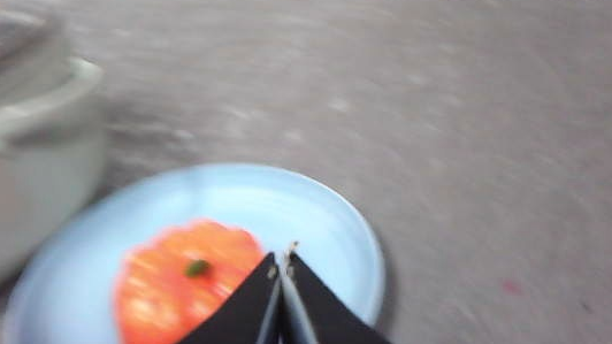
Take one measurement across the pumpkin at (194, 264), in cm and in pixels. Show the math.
Real size ≈ 7.4 cm
Edges: (116, 326), (239, 229)
Size in the image = √((239 − 116)² + (326 − 229)²) = 157 px
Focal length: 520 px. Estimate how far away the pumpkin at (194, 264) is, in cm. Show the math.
Distance = focal length × real size / size in the image = 520 × 7.4 / 157 = 24.5 cm
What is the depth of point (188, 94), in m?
0.53
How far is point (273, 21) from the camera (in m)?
0.68
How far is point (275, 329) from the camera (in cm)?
11.2
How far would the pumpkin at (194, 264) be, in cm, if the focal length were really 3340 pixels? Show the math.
Distance = focal length × real size / size in the image = 3340 × 7.4 / 157 = 157.4 cm
